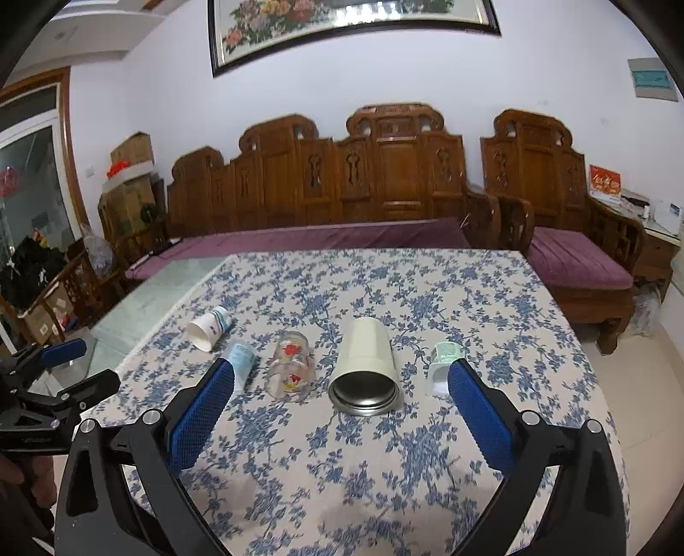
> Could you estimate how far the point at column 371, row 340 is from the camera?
346 mm
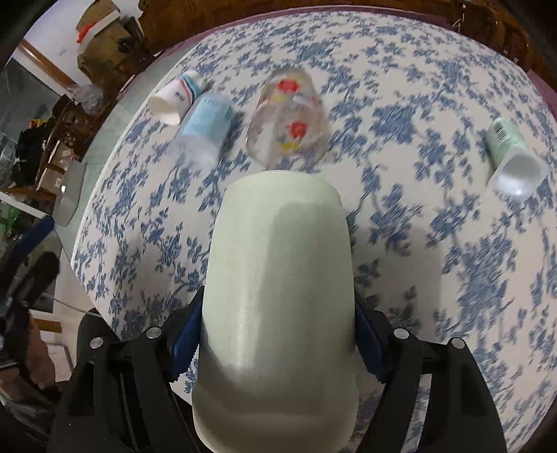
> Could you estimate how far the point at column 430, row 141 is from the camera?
156 mm
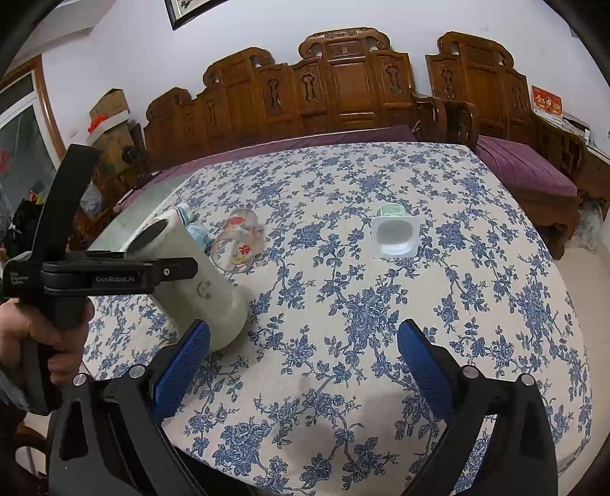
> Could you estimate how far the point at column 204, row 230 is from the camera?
389 mm
